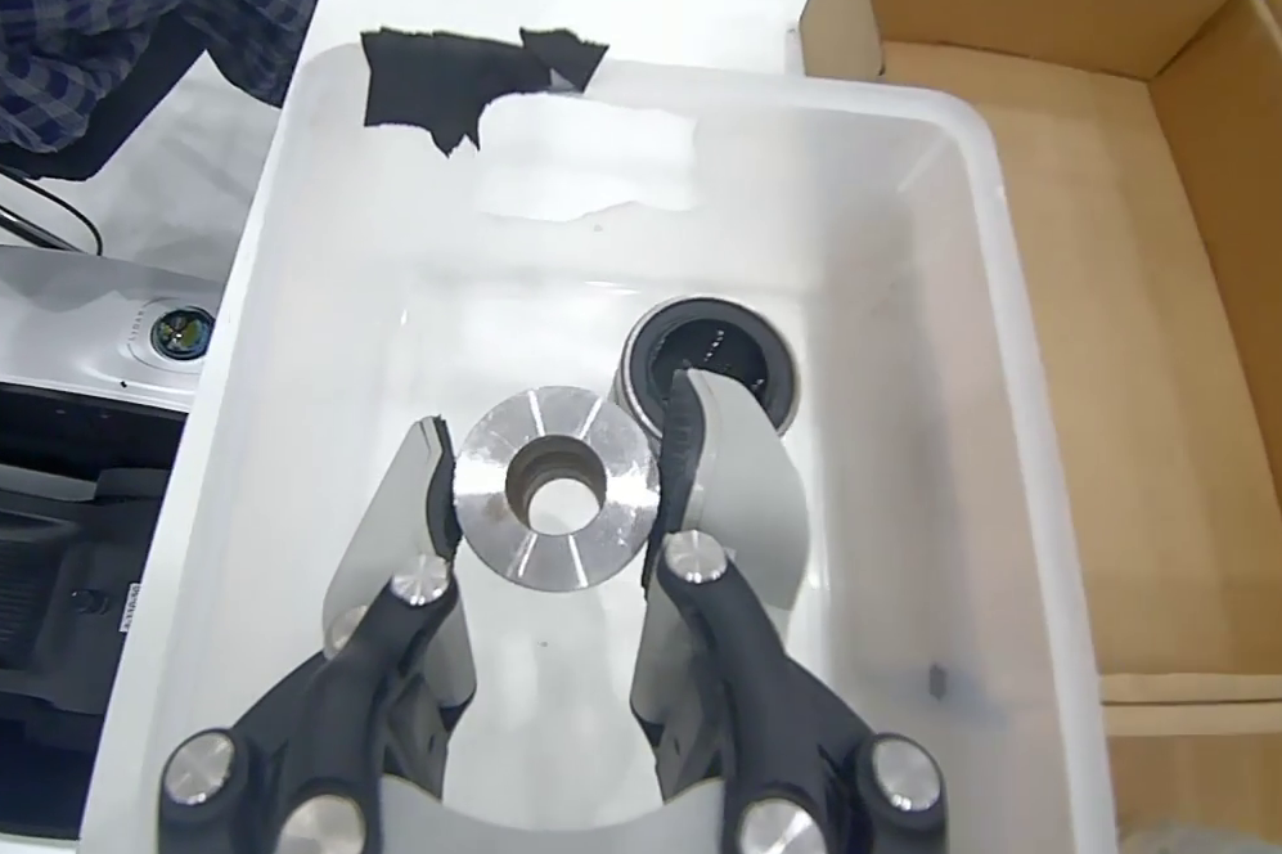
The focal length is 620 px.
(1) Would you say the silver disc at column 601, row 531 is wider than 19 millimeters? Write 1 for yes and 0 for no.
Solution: 1
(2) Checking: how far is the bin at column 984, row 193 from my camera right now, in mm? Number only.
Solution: 164
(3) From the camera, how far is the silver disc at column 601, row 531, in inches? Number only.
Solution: 4.3
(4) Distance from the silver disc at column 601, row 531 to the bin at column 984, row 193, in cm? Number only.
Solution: 14.7
